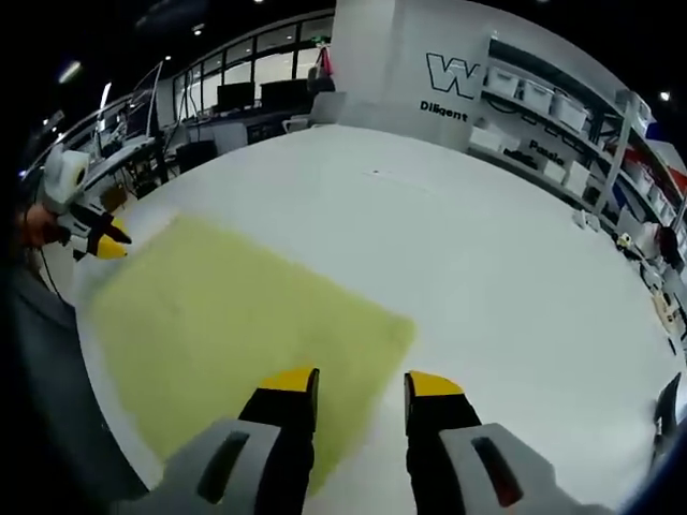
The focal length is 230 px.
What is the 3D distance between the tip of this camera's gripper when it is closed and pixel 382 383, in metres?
0.03

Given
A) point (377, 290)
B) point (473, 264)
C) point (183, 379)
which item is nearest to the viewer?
point (183, 379)

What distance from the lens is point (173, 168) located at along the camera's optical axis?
8.046ft

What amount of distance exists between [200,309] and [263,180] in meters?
0.30

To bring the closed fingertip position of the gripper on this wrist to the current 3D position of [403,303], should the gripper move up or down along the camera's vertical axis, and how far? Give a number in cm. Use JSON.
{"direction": "up", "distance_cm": 2.3}

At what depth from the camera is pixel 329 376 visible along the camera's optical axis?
5.81 inches

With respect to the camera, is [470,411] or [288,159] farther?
[288,159]

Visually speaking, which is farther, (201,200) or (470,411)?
(201,200)

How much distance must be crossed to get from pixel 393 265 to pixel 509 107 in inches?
105.21

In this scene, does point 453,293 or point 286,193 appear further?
point 286,193

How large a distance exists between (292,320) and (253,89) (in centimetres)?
326.7

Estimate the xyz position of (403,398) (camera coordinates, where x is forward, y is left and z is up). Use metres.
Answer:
(0.140, -0.033, -0.093)

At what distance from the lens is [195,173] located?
17.21 inches

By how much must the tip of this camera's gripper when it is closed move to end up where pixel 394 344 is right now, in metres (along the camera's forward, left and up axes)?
(0.043, -0.019, -0.005)

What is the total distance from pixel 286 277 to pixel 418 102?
8.745 ft

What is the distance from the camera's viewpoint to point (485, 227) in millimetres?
332

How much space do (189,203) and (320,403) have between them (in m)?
0.40

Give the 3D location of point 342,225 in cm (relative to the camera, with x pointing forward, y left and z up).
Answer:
(28.9, 1.8, 5.5)

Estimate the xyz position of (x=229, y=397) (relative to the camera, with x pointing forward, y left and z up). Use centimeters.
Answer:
(12.3, 9.0, -9.2)

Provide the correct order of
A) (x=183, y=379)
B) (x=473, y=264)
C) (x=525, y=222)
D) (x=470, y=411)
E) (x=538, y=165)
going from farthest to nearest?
(x=538, y=165) → (x=525, y=222) → (x=473, y=264) → (x=183, y=379) → (x=470, y=411)

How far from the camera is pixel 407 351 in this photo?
0.17 m

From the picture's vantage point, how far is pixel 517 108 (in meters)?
1.49

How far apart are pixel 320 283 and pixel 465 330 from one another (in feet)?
0.47

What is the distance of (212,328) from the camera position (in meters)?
0.16

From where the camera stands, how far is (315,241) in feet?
0.85

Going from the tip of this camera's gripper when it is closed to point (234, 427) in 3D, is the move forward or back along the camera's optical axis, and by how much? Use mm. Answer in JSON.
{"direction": "back", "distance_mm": 76}

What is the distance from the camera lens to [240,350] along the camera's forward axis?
0.497ft
